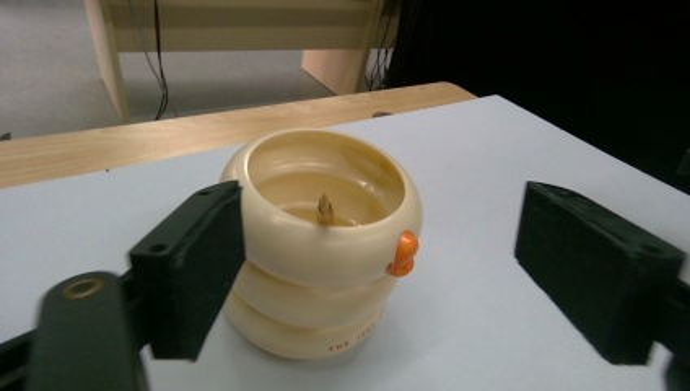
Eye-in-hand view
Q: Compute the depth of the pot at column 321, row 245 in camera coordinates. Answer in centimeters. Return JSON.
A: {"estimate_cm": 14.5}
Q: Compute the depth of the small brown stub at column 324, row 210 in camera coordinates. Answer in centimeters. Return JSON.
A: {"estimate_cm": 14.2}
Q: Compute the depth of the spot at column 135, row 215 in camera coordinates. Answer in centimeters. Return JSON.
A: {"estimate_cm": 25.4}
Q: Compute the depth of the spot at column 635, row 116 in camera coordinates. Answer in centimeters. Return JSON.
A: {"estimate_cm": 89.6}
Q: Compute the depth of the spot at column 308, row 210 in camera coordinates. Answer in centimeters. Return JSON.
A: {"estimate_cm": 23.0}
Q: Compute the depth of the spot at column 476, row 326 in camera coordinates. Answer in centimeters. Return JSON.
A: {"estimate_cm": 24.2}
